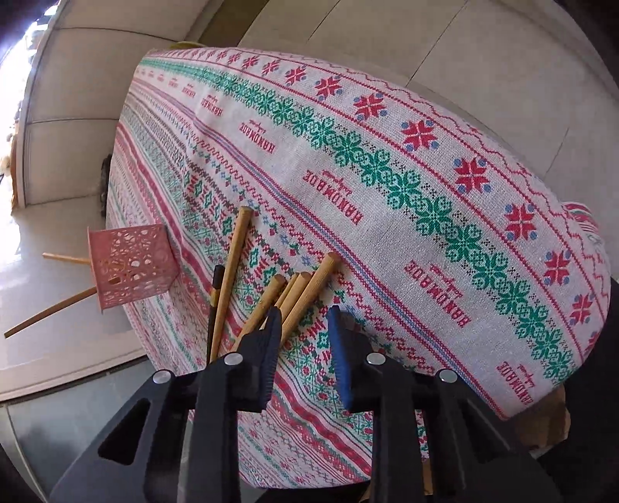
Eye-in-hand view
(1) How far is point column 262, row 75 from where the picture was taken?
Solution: ~12.7 centimeters
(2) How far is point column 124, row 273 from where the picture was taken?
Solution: ~19.1 centimeters
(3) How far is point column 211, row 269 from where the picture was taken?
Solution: ~19.0 centimeters
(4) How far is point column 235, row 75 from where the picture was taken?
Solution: ~14.1 centimeters
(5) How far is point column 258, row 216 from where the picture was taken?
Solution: ~14.7 centimeters
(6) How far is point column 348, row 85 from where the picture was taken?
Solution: ~9.7 centimeters
